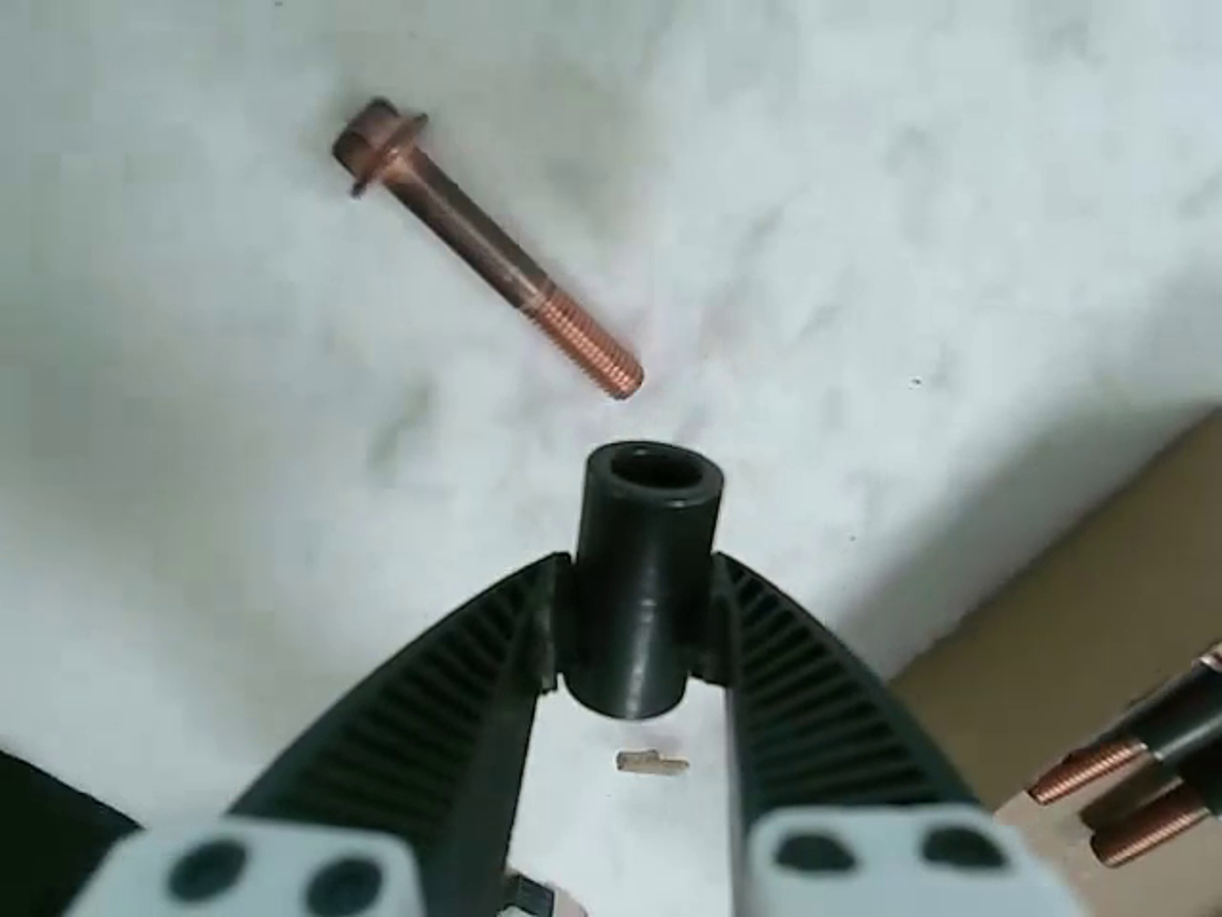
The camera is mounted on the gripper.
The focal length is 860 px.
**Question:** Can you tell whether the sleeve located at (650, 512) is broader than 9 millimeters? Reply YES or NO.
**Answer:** YES

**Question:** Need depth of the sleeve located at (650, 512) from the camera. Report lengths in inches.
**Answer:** About 4.7 inches

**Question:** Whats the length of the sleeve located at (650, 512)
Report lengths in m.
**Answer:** About 0.042 meters

